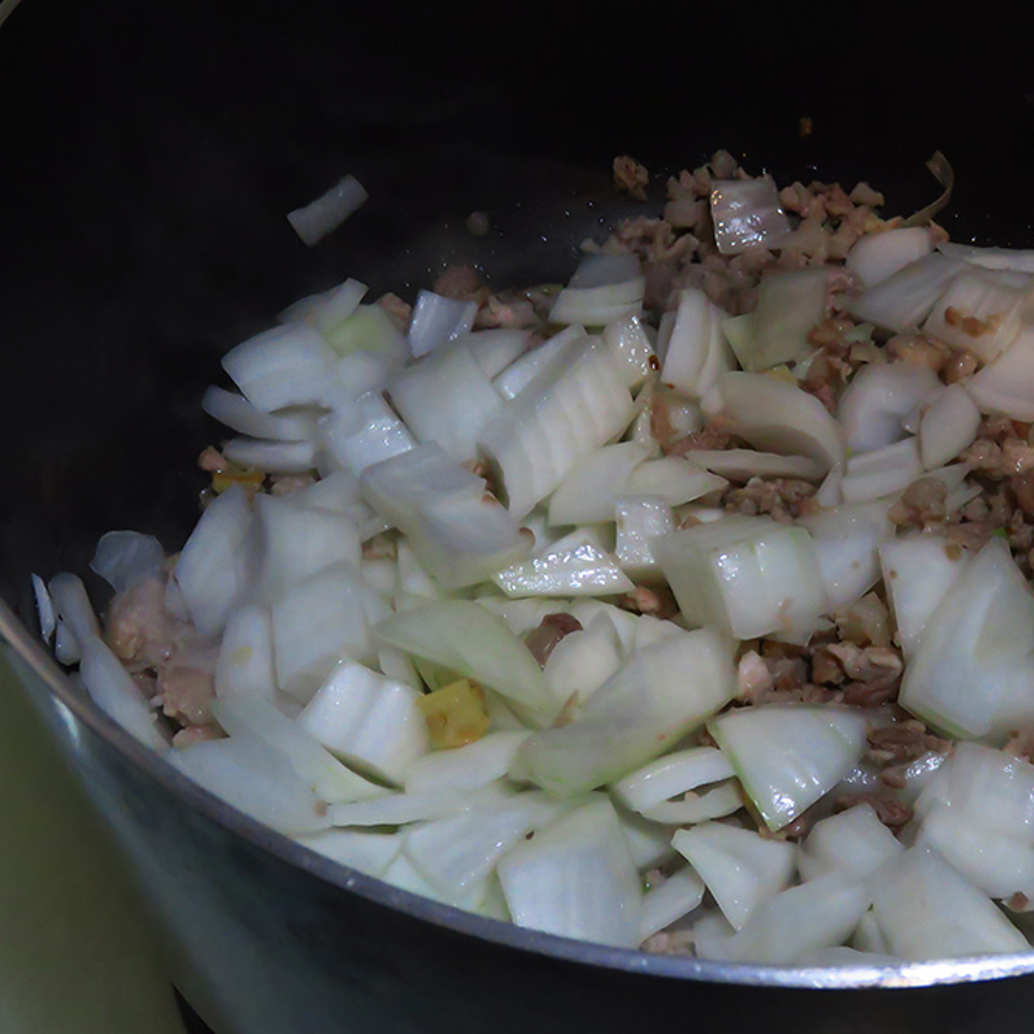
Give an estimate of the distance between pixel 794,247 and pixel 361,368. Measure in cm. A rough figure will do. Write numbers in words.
eight centimetres
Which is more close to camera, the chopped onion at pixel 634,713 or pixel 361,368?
the chopped onion at pixel 634,713
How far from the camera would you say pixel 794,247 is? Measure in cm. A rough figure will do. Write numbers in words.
thirty-seven centimetres
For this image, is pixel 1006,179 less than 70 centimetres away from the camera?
yes
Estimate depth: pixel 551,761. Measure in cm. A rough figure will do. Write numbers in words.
twenty-nine centimetres
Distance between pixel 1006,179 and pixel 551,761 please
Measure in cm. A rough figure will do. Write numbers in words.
fourteen centimetres
